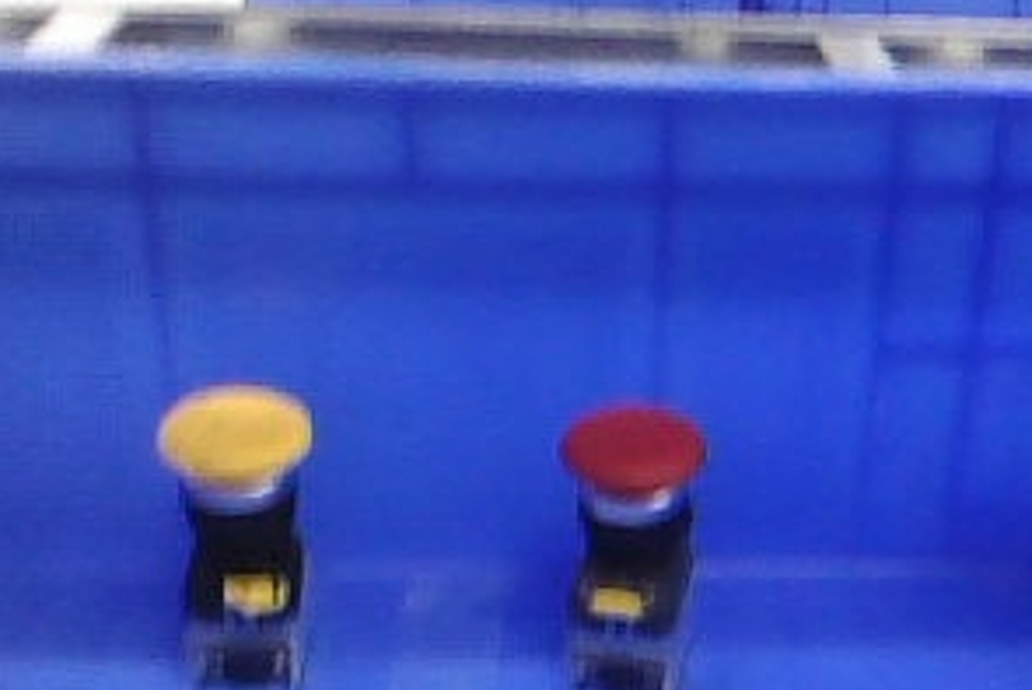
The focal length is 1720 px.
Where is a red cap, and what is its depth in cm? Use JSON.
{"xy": [634, 450], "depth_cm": 45.0}
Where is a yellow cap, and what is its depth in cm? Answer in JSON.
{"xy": [232, 432], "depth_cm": 44.3}
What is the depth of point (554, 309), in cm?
48.6
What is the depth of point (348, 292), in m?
0.48
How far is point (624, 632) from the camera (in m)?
0.46
